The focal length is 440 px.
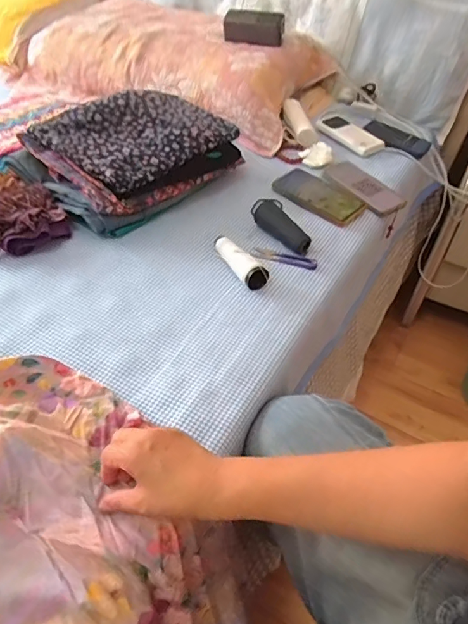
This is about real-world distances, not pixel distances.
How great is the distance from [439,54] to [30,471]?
1128 millimetres

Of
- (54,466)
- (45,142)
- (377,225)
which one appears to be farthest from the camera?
(377,225)

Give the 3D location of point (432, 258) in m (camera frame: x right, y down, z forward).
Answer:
(0.508, -0.136, 1.115)

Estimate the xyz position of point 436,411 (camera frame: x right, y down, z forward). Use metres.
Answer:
(0.503, 0.249, 1.071)

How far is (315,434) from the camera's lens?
45.8cm

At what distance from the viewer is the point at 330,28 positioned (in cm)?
106.3

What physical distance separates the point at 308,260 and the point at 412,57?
0.670 m

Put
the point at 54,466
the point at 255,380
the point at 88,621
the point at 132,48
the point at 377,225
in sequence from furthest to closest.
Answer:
the point at 132,48, the point at 377,225, the point at 255,380, the point at 54,466, the point at 88,621

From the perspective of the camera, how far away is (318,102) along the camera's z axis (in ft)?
3.482

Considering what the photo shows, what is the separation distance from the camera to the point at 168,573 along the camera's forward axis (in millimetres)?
387

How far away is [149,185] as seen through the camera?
2.266 feet

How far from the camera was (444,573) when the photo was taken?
1.267ft

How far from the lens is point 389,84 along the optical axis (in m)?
1.082

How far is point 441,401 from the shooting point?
109.7 centimetres

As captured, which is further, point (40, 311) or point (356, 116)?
point (356, 116)

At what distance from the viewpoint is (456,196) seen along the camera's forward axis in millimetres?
1011

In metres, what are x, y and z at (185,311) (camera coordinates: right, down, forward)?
(-0.066, -0.001, 0.598)

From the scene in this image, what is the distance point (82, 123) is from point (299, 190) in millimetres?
381

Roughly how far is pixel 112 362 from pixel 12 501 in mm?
187

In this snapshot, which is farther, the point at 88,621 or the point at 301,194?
the point at 301,194

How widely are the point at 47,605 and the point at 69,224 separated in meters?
0.519

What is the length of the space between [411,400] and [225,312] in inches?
28.15

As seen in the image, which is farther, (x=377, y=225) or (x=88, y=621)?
(x=377, y=225)
